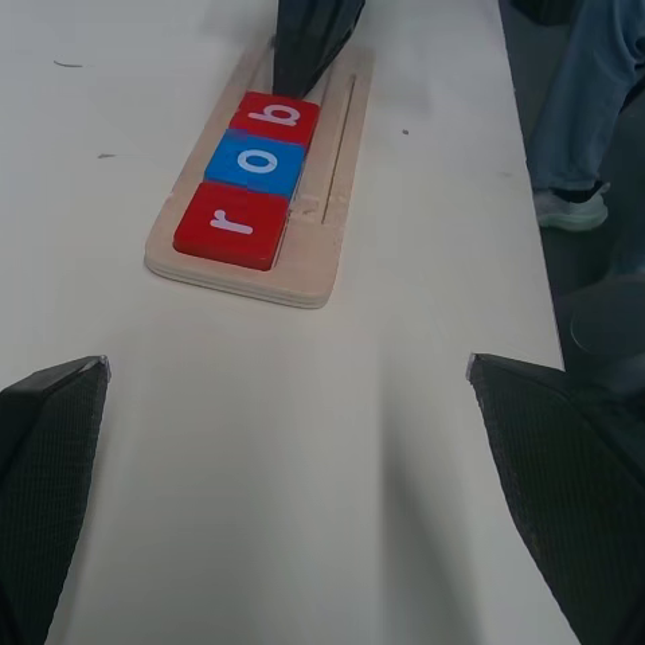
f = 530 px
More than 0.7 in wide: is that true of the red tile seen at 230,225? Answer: Yes.
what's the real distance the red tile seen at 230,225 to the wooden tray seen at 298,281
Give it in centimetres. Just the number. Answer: 3.1
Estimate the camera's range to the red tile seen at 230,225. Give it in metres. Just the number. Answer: 0.182
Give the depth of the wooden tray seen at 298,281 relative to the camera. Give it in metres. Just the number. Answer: 0.175
